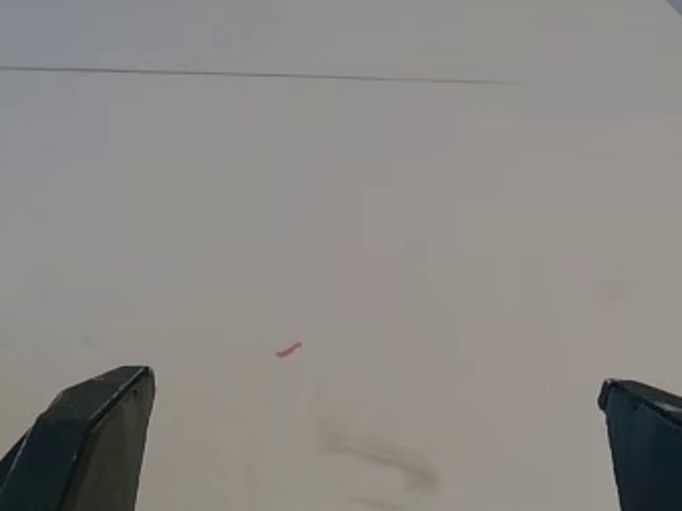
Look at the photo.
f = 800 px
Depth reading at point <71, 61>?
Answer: Approx. 15.8 inches
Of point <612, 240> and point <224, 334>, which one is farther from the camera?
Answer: Point <612, 240>
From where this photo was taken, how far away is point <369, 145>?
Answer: Approx. 13.2 inches
